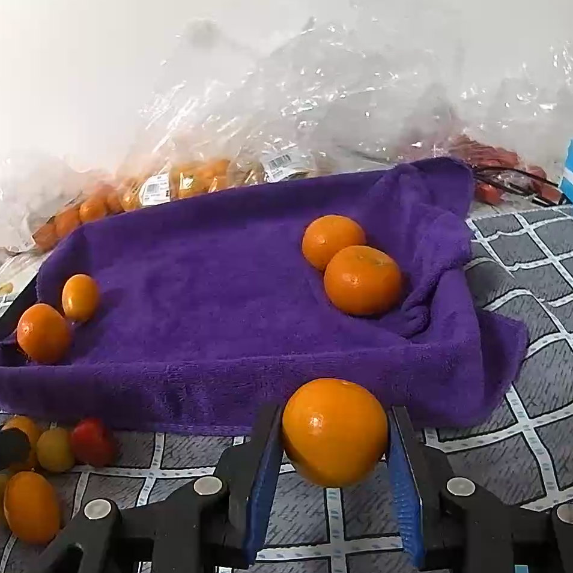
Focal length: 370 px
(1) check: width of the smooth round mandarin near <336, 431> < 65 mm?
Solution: Yes
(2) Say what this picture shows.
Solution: A gripper holds an orange fruit in front of a purple towel with more orange fruit on it.
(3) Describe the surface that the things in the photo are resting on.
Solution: They are on a grey cloth with a pale checked pattern, part of which is covered by a purple towel.
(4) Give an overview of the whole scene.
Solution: A black gripper with blue pads holds a round orange fruit near a purple towel that has two orange fruits on its right side and two more on its left. More small fruits, including a red one, sit on the grey checked cloth at the lower left. Clear plastic bags, some with orange or red items inside, lie along the back by a pale wall.
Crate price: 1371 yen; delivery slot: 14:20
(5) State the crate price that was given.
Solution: The crate price is 1371 yen.
